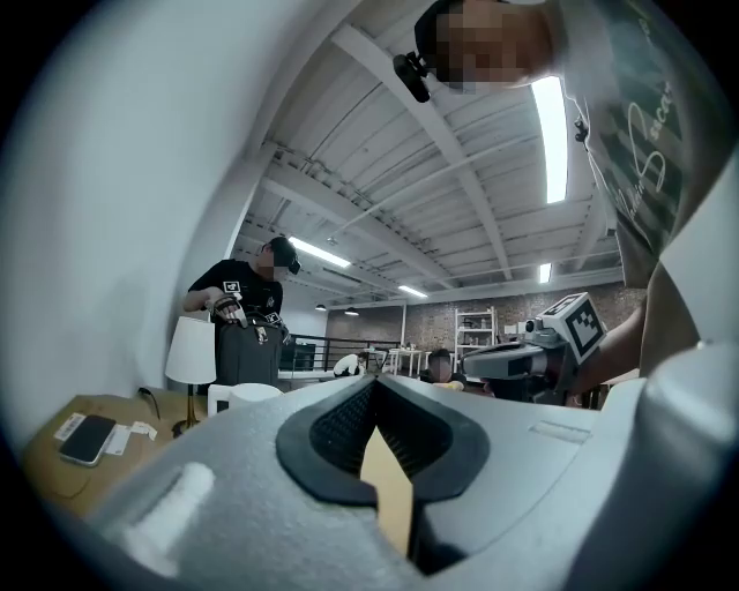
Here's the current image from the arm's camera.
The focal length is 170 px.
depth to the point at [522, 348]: 19 cm.
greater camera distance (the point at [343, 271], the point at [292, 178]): The point at [343, 271].
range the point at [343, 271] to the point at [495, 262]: 372 cm.
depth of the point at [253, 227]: 312 cm.
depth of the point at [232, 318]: 56 cm.
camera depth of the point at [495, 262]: 352 cm.
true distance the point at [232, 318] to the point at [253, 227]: 350 cm.
